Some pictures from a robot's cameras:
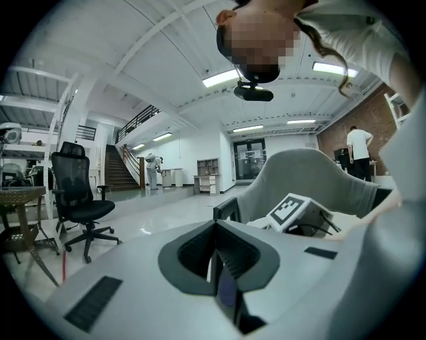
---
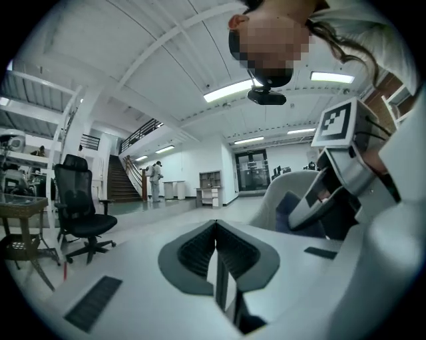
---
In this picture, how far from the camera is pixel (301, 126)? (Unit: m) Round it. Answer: 3.2 m.
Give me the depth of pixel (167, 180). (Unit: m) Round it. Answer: 4.6 m.
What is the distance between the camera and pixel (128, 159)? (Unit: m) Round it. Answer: 4.5 m.
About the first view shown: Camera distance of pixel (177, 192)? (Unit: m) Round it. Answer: 2.9 m.
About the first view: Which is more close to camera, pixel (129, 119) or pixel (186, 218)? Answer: Pixel (186, 218).
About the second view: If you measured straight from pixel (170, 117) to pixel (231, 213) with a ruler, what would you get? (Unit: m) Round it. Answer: 3.2 m.
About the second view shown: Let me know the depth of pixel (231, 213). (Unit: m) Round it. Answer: 2.5 m.
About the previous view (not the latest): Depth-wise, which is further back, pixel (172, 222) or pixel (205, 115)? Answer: Pixel (205, 115).
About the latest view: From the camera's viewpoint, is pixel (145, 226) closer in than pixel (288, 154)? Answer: Yes.
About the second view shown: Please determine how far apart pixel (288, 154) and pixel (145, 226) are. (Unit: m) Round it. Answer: 6.3 m.
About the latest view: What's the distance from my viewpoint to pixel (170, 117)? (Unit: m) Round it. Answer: 2.6 m.
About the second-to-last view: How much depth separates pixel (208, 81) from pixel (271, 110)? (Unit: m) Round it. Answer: 1.5 m.
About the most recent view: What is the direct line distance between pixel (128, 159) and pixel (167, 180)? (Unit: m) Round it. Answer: 2.7 m.
